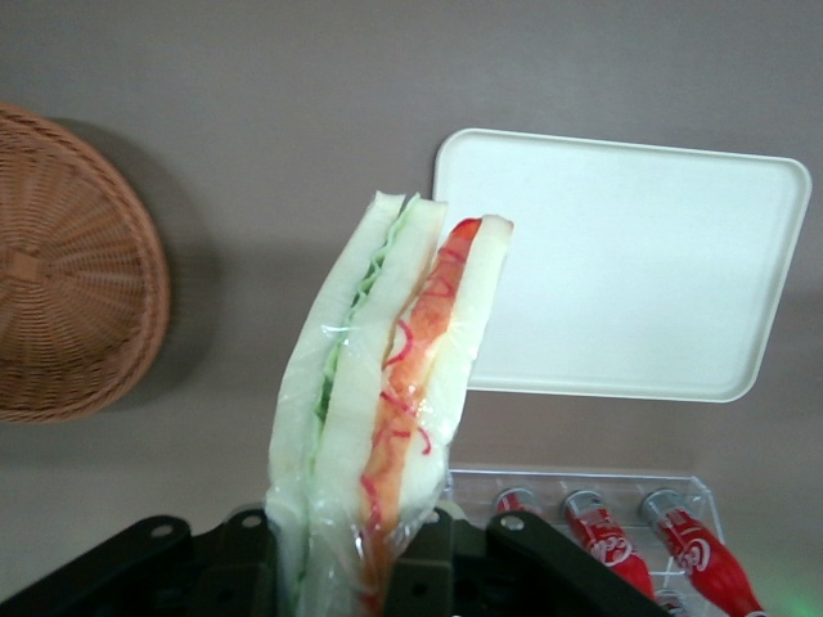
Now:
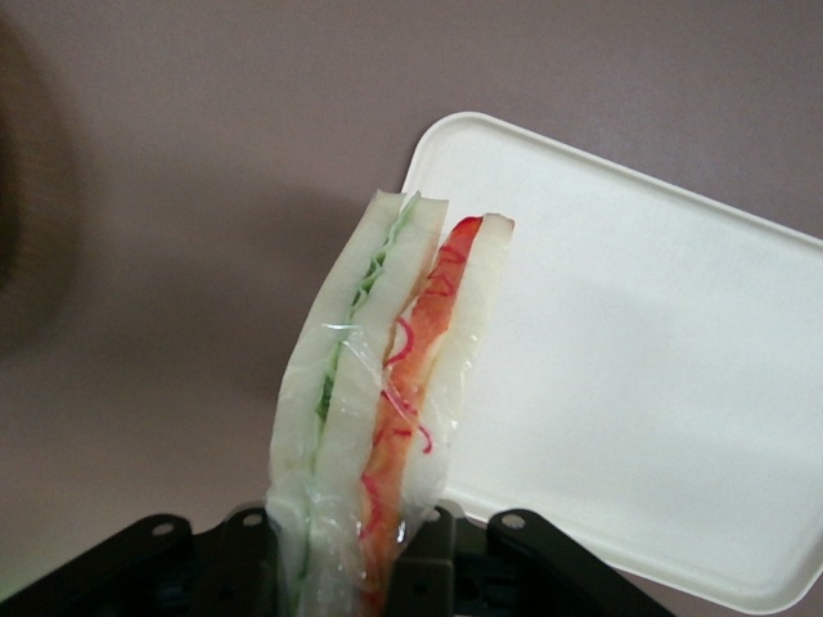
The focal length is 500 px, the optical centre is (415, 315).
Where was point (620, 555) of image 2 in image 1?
[634, 392]
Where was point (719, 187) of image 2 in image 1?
[628, 135]
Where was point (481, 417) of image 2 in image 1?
[520, 324]
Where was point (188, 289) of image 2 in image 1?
[303, 295]
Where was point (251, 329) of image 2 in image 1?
hidden
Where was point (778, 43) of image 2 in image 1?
[637, 42]
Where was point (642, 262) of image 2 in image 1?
[595, 194]
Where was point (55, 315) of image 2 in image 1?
[212, 340]
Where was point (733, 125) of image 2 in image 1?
[626, 95]
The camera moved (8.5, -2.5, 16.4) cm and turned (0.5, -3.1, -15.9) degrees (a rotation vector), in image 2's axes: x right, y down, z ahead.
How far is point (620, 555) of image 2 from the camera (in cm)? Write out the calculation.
In image 1: (634, 392)
Lens distortion: small
With the camera's turn undone = (634, 392) rotated by (-0.5, 3.1, 15.9) degrees = (636, 461)
Shift in y = 461 − 555 = -94 px
Pixels from centre = 461 − 315 = 146 px
Depth = (focal length × move down − pixels from centre × move ahead) ÷ shift = (500 × (-2.5) − 146 × 16.4) ÷ (-94) = (-1250 − 2394.4) ÷ (-94) = -3644.4 ÷ (-94) = 38.8 cm
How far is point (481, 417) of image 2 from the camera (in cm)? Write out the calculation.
In image 1: (520, 324)
Lens distortion: small
With the camera's turn undone = (520, 324) rotated by (-0.5, 3.1, 15.9) degrees = (541, 361)
Shift in x = 541 − 481 = 60 px
Pixels from centre = 541 − 415 = 126 px
Depth = (focal length × move right − pixels from centre × move ahead) ÷ shift = (500 × 8.5 − 126 × 16.4) ÷ 60 = (4250 − 2066.4) ÷ 60 = 2183.6 ÷ 60 = 36.4 cm
